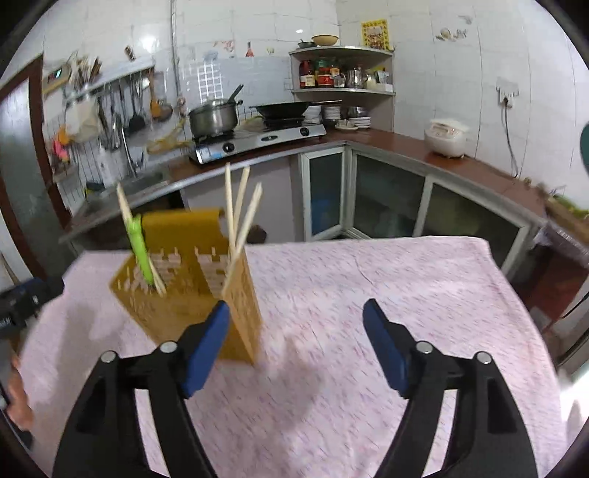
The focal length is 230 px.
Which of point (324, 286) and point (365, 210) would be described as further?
point (365, 210)

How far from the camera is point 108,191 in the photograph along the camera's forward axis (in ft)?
2.956

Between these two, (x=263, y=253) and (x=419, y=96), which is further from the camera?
(x=419, y=96)

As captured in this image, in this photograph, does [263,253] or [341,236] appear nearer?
[263,253]

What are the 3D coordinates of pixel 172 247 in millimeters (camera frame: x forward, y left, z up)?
(239, 144, -7)

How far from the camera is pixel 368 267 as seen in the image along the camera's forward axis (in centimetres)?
36.4

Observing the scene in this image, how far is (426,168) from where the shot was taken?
836 millimetres

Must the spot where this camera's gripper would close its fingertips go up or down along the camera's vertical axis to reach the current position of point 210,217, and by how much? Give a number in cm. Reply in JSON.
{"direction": "up", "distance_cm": 6.2}

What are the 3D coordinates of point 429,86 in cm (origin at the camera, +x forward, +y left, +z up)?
(101.6, -87.4, 101.0)

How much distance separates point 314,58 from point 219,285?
1717mm

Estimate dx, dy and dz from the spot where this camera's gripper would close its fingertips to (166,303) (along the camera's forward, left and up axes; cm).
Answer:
(5.6, 12.3, -2.3)

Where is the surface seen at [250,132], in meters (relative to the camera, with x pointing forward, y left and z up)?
(1.063, 0.233, 0.567)

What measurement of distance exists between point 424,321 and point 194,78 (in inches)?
60.62

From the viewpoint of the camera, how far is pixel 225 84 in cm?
114.2

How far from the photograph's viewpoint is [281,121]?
112.5cm

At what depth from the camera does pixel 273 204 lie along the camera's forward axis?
120.4 centimetres

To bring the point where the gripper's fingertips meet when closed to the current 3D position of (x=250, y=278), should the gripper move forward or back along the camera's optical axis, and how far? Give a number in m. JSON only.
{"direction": "forward", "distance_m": 0.122}

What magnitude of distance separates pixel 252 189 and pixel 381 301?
2.981ft

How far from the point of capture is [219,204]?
3.283 ft

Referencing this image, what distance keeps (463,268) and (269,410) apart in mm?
392

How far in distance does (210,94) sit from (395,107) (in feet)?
4.177

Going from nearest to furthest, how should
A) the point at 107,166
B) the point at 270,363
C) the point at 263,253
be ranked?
the point at 270,363, the point at 263,253, the point at 107,166

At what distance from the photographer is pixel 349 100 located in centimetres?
152.6

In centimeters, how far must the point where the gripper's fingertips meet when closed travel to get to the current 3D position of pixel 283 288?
21.8

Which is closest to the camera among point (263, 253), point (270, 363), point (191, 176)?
point (270, 363)

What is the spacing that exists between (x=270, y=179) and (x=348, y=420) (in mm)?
1077

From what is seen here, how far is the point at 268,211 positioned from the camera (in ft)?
3.955
